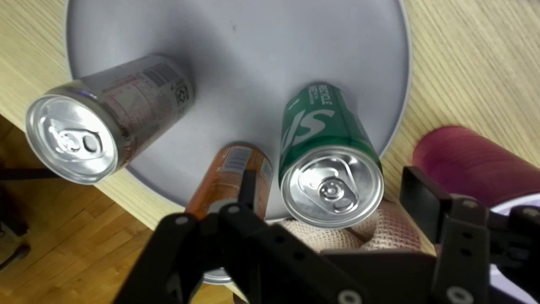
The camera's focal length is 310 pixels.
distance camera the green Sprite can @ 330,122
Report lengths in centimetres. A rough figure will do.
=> Looks like 17 centimetres.
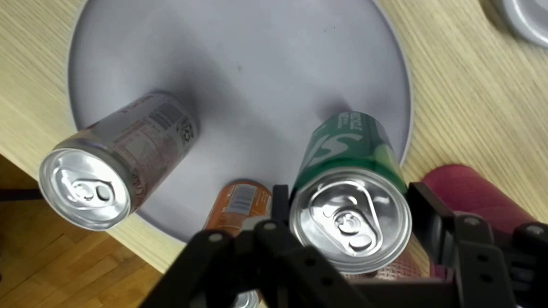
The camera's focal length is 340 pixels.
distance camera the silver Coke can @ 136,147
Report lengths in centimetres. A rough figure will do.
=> Looks like 20 centimetres.
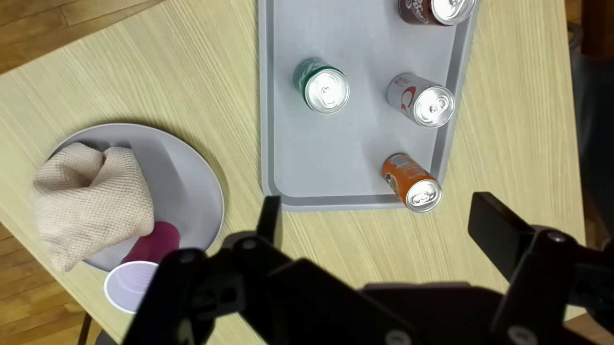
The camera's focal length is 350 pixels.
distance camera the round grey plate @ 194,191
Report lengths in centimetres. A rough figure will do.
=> Looks like 55 centimetres.
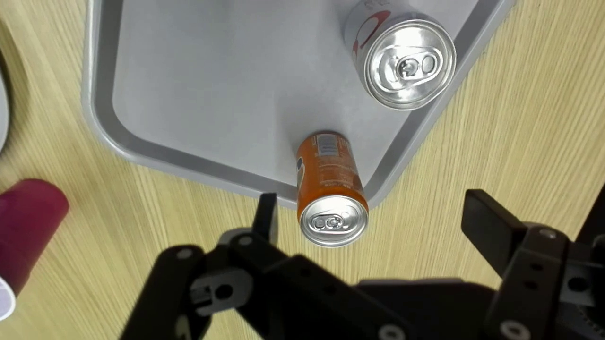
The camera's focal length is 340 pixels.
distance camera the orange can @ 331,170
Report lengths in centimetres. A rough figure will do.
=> Looks like 28 centimetres.
